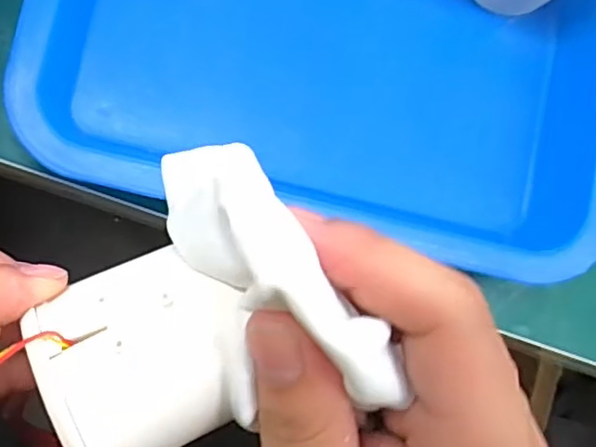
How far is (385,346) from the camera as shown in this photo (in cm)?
14.4

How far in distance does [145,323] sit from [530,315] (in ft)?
0.732

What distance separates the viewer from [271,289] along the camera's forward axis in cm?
13.0

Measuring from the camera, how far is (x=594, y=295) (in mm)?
334

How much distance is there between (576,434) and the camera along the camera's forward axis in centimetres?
99.6

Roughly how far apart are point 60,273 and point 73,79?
0.137m

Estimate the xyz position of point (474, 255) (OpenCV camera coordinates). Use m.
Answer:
(0.071, 0.013, 0.286)

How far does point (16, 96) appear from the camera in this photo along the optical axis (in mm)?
235

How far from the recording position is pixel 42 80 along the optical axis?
242 mm

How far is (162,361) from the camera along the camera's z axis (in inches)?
5.96

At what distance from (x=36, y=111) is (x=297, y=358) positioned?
160 mm

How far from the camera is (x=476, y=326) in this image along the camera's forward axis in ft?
0.462

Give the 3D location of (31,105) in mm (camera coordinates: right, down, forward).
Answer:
(-108, -48, 237)

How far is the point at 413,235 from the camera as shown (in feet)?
0.954

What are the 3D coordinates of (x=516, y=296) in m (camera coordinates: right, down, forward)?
(0.098, 0.034, 0.320)
